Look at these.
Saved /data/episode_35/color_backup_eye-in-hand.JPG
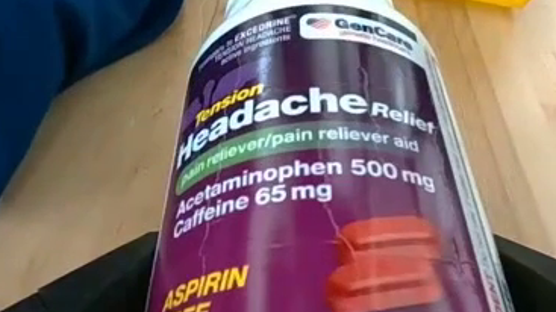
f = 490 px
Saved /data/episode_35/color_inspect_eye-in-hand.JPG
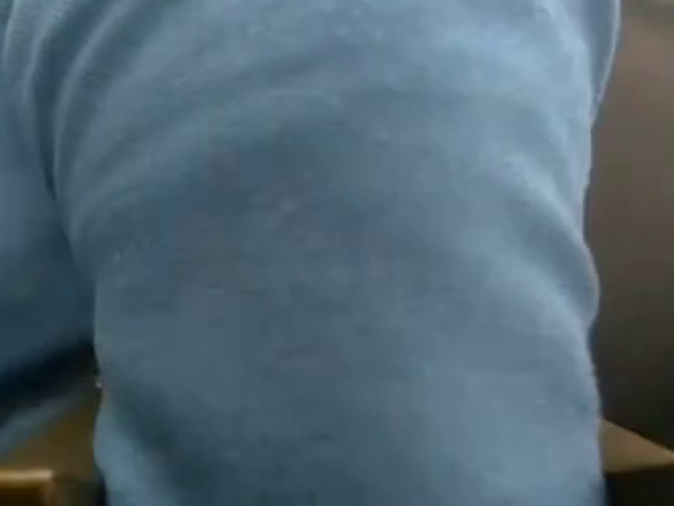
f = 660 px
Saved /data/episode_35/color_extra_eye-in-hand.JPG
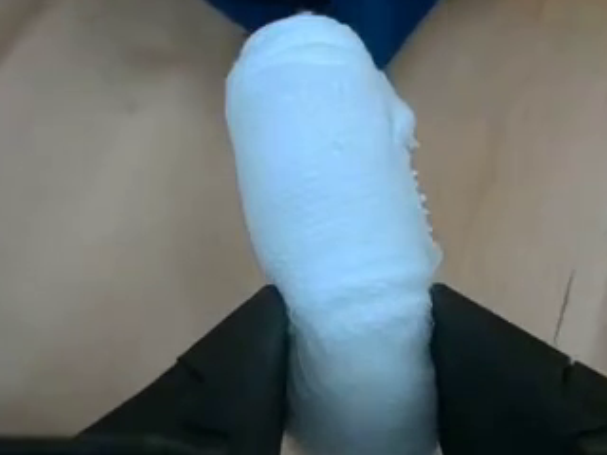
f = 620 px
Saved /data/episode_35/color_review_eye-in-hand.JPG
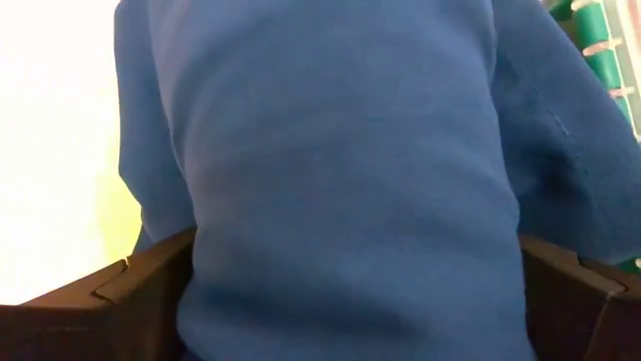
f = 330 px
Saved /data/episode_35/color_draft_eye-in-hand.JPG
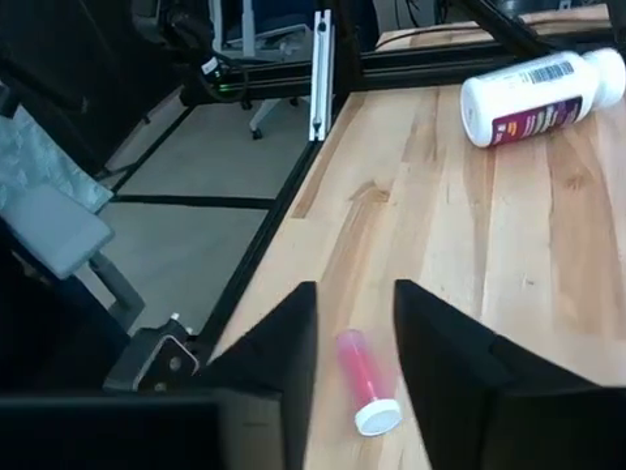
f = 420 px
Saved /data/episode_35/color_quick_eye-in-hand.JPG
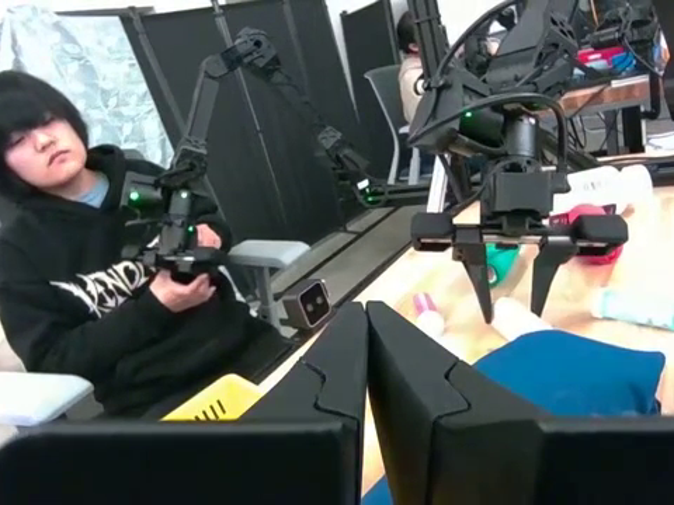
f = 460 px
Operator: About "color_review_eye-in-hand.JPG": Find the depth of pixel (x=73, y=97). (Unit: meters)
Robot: 0.145
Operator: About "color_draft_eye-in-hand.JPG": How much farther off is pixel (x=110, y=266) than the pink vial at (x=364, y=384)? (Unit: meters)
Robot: 0.600
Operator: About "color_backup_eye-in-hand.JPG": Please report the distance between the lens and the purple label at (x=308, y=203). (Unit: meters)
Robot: 0.068
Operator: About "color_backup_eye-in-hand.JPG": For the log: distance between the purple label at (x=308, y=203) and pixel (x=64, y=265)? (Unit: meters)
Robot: 0.085
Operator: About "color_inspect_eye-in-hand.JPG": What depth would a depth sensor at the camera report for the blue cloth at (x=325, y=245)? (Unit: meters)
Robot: 0.064
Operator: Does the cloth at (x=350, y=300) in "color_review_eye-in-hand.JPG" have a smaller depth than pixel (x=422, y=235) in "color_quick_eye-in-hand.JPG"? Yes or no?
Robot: yes
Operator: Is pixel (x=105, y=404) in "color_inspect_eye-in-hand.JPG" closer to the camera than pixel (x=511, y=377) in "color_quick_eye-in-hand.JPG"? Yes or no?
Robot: yes
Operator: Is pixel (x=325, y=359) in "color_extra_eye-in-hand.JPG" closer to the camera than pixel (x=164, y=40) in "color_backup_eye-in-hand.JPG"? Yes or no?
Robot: yes
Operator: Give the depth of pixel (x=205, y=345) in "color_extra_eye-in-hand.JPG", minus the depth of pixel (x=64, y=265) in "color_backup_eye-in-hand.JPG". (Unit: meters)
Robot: -0.045
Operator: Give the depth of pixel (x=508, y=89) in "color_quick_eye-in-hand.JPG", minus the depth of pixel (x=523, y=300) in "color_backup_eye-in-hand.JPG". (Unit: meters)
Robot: 0.352
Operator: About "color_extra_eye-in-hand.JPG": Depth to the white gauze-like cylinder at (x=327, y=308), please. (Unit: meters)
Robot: 0.097
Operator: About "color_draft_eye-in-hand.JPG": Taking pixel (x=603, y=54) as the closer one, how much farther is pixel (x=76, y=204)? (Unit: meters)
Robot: 0.301
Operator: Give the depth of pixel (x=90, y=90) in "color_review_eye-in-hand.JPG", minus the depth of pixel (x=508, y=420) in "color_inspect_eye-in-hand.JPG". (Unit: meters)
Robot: 0.083
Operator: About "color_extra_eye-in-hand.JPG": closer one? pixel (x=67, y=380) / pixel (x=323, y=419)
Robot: pixel (x=323, y=419)
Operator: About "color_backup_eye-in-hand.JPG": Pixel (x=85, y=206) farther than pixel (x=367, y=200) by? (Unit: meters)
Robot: 0.068
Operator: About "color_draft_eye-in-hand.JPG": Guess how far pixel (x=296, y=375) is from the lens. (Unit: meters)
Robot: 0.067
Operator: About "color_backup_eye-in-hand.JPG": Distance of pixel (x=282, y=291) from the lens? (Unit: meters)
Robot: 0.061
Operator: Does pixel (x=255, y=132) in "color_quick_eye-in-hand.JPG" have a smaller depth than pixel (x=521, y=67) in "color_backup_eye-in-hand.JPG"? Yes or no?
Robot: no
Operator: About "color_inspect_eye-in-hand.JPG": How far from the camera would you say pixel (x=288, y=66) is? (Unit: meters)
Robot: 0.067
